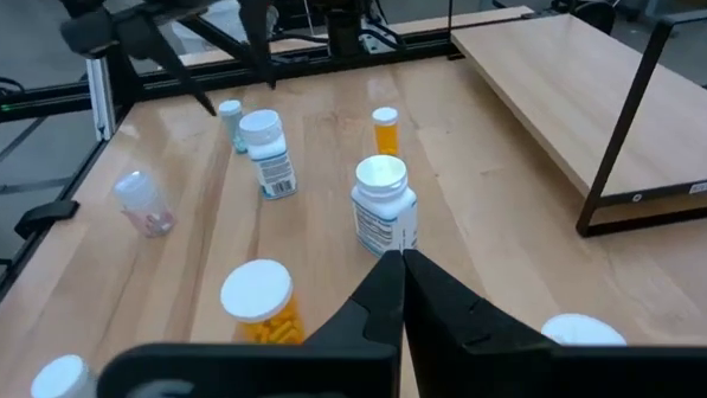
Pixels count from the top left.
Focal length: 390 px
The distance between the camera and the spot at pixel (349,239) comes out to 0.355 m.
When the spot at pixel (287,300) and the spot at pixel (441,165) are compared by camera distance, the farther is the spot at pixel (441,165).
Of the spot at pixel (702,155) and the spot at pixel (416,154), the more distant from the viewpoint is the spot at pixel (416,154).
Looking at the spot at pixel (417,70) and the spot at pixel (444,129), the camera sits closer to the spot at pixel (444,129).
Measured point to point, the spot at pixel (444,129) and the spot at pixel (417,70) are 0.177 m apart.
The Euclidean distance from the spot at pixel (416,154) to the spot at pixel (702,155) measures 0.259 m.
